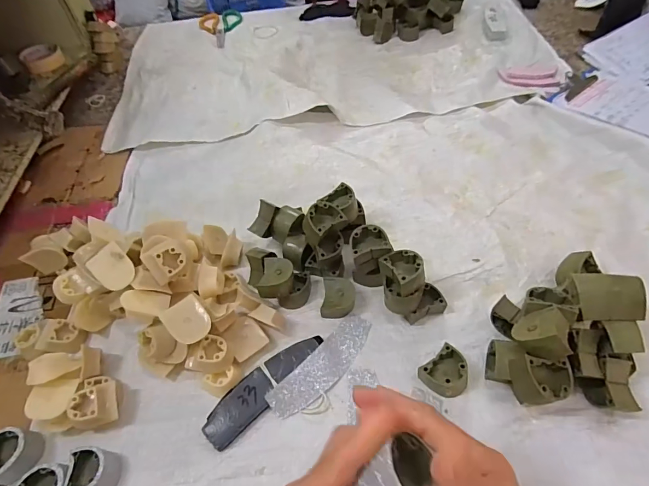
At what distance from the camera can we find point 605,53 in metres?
0.776

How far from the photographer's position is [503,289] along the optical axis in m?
0.474

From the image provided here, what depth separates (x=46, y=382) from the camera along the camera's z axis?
40.4 cm

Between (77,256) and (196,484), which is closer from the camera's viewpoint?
(196,484)

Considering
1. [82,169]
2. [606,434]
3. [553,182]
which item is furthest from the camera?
[82,169]

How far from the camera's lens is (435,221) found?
0.551 meters

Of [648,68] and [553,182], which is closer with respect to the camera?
[553,182]

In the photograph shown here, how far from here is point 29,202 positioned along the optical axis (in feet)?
2.101

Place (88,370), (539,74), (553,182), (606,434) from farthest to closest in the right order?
(539,74) → (553,182) → (88,370) → (606,434)

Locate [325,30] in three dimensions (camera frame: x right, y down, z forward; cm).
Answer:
(0.1, -50.0, 94.4)

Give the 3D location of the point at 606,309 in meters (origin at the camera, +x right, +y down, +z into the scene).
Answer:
(0.266, 0.064, 0.371)

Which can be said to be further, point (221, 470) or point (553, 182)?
point (553, 182)

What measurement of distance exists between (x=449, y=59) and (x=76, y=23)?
0.796 meters

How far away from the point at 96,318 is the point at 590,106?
80.0cm

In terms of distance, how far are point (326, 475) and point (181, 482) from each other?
238mm

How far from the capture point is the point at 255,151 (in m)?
0.642

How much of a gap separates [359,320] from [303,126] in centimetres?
38.4

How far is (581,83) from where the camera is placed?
69.4 cm

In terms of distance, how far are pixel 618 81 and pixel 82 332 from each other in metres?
0.928

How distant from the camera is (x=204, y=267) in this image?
1.513ft

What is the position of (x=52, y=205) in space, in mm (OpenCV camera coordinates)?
(-452, -62, 638)

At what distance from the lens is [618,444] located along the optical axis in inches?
13.99

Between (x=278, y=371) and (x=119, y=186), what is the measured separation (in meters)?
0.450
